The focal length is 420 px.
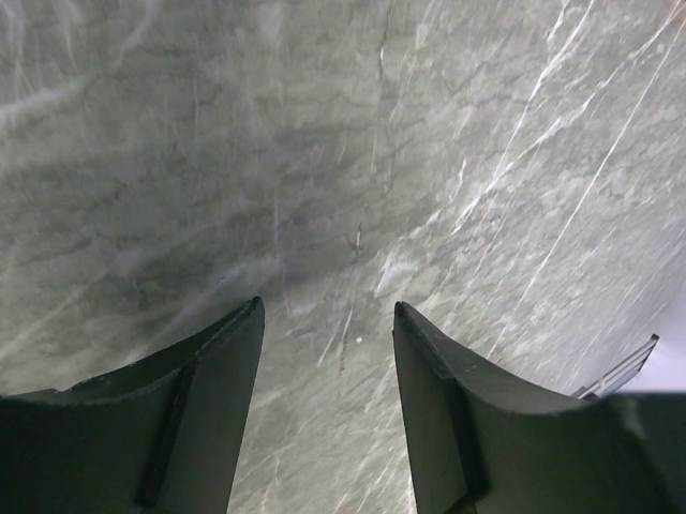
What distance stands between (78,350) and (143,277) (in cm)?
2.8

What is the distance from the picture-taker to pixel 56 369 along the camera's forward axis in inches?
4.72

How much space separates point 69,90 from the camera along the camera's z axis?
0.300 ft

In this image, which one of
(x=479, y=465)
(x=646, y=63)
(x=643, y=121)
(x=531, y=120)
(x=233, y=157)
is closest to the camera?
(x=479, y=465)

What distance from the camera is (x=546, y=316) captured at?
32.5cm

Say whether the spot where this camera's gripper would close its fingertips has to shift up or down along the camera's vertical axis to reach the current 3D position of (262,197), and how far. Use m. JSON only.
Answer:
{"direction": "up", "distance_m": 0.037}

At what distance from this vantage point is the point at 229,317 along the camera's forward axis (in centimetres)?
12.4

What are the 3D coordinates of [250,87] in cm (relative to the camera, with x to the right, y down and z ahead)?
(-2.5, -4.7, 11.3)

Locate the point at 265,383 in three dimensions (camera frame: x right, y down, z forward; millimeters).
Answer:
(-32, 52, 175)

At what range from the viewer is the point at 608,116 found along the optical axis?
234mm

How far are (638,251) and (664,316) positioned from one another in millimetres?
324

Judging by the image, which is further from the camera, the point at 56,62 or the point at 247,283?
the point at 247,283

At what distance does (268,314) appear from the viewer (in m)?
0.16

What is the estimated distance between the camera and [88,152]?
3.89 inches

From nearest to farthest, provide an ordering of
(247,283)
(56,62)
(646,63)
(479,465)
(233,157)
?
(479,465) < (56,62) < (233,157) < (247,283) < (646,63)

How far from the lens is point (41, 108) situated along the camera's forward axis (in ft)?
0.29

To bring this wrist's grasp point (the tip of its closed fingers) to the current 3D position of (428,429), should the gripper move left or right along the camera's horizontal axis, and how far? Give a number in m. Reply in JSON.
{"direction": "right", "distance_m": 0.025}

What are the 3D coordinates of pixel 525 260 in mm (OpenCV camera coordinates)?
(114, 1, 258)

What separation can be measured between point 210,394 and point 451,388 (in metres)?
0.06

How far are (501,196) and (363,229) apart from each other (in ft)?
0.28

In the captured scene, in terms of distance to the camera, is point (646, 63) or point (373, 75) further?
point (646, 63)

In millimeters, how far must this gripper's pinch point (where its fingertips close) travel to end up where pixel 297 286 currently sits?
16

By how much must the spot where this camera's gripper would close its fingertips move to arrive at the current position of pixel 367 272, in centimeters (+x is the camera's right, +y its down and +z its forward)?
(1.7, -1.2, 2.9)

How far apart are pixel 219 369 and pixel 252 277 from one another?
0.05m

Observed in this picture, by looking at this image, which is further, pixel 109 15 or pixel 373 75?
pixel 373 75

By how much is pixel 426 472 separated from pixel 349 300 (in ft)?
0.30

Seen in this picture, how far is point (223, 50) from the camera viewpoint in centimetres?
10.5
